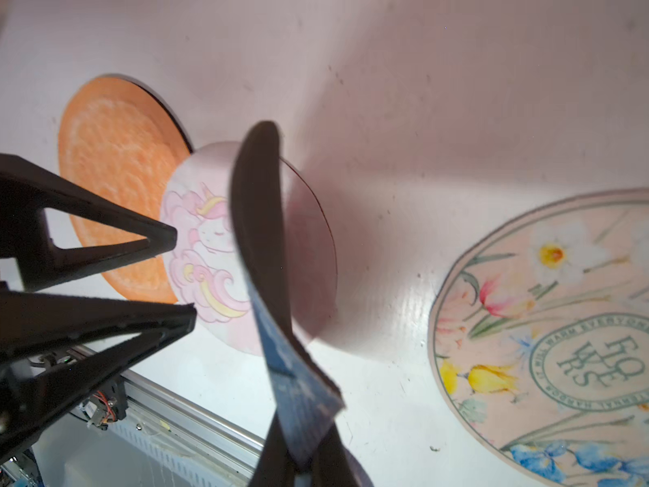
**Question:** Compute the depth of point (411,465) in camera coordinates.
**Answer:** 8.9in

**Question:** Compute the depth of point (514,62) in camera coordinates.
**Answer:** 5.8in

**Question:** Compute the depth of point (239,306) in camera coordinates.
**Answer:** 9.9in

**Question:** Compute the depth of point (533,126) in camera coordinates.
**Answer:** 5.9in

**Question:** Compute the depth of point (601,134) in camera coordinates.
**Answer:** 5.6in

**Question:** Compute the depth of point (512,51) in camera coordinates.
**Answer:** 5.8in

